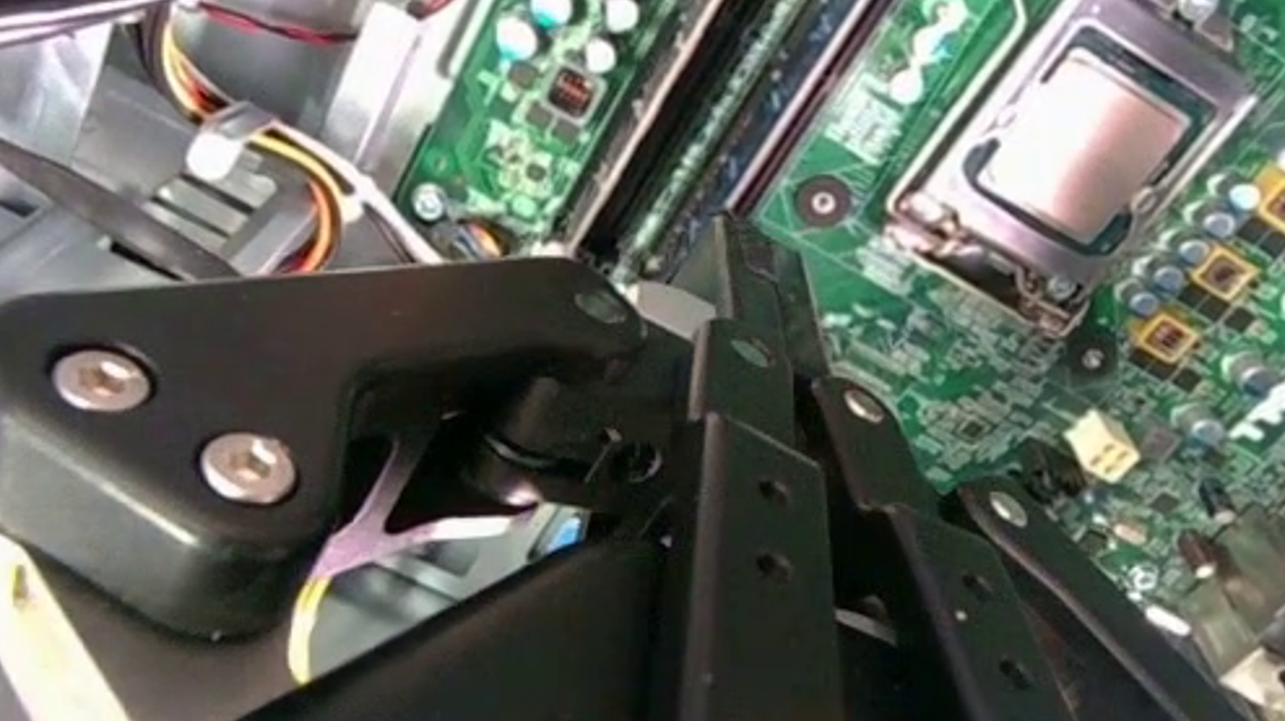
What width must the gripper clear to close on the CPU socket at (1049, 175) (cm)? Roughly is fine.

Looks like 7 cm.

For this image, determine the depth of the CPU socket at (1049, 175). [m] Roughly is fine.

Maybe 0.21 m.

